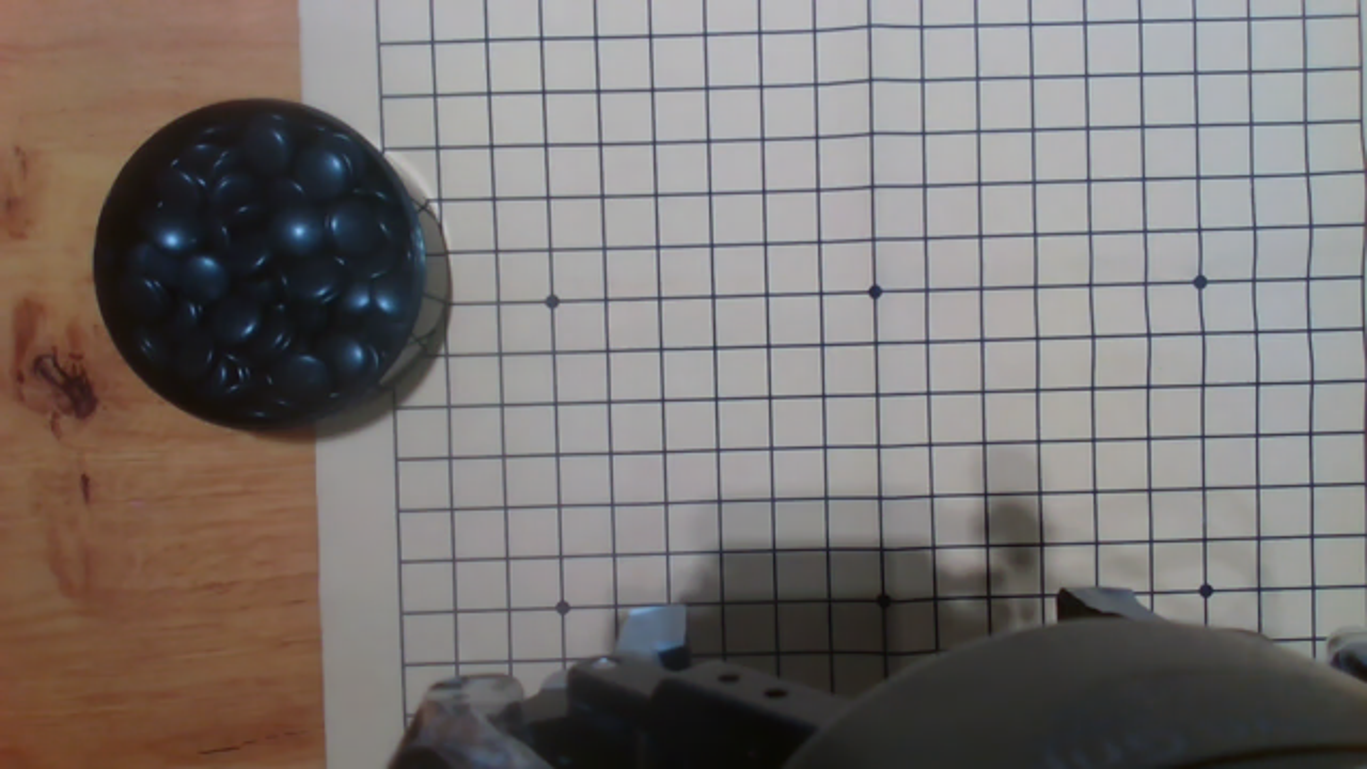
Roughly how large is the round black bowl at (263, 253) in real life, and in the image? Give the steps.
True size ≈ 13.0 cm
Edges: (95, 263), (426, 263)
Size in the image = 426 − 95 = 331 px
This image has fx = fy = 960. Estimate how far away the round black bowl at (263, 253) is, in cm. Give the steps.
Depth = focal length × true size ÷ size in the image = 960 × 13.0 ÷ 331 = 37.7 cm
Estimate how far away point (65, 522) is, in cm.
43.0
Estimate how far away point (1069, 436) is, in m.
0.42
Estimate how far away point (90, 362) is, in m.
0.43
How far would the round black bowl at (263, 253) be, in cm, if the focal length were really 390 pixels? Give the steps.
Depth = focal length × true size ÷ size in the image = 390 × 13.0 ÷ 331 = 15.3 cm
